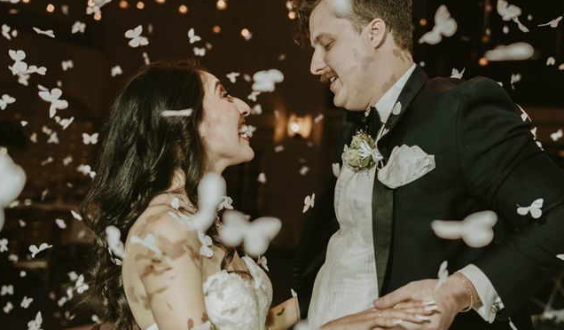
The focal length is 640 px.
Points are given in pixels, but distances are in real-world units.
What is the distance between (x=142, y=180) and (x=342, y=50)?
2.48 feet

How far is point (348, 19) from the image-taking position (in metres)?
1.96

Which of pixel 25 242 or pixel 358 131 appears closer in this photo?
pixel 358 131

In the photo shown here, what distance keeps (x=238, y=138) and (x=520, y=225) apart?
3.10ft

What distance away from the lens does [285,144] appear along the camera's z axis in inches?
456

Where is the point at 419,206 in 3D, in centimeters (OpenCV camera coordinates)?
(35, 11, 166)

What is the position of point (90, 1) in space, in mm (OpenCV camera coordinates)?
(-2037, -1744, 6872)

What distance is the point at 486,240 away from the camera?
1.67 meters

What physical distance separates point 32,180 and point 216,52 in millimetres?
3950

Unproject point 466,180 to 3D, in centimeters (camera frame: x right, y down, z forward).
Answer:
(47, 4, 165)

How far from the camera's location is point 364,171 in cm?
187

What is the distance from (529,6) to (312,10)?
203 inches

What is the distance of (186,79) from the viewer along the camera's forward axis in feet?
6.78

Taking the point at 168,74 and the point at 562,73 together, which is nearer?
the point at 168,74

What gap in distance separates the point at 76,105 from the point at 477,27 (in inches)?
239

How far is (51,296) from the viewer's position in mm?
7341

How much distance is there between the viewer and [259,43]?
11212mm

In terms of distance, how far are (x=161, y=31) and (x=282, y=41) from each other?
6.95 feet

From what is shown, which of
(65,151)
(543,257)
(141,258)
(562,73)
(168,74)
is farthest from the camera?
(65,151)

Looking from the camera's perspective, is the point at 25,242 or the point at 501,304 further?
the point at 25,242

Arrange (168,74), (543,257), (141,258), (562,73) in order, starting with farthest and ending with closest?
(562,73), (168,74), (141,258), (543,257)

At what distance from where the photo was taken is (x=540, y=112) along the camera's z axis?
8.10 metres

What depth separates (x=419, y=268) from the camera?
165 centimetres
